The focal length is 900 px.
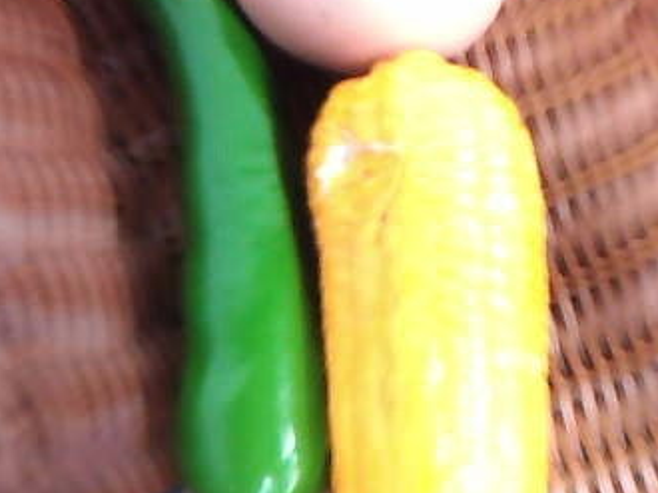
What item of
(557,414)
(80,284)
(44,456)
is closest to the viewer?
(44,456)

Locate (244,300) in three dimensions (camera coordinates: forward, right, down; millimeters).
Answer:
(192, -17, 11)

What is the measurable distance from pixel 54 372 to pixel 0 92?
0.061 m

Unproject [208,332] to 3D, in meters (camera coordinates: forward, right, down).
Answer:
(0.192, -0.025, 0.018)

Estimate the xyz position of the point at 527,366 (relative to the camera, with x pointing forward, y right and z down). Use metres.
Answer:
(0.172, 0.038, 0.023)

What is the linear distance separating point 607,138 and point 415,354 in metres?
0.095

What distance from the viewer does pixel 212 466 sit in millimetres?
184

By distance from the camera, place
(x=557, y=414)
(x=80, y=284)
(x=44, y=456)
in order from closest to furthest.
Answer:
(x=44, y=456), (x=80, y=284), (x=557, y=414)

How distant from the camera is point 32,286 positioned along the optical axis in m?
0.180

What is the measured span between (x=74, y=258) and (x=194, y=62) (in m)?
0.049

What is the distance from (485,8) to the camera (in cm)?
21.1

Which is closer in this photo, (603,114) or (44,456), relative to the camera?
(44,456)

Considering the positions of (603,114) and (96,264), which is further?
(603,114)

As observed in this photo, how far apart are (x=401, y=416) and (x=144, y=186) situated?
92 millimetres

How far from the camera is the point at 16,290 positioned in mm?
176

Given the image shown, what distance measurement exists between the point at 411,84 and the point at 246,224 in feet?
0.151

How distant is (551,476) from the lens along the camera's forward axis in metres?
0.210

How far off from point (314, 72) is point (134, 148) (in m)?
0.047

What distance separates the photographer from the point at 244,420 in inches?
7.24

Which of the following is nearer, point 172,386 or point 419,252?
point 419,252

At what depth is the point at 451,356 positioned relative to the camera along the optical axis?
0.169 m

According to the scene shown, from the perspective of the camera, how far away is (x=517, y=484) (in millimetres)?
166

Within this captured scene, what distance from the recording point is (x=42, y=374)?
174 millimetres
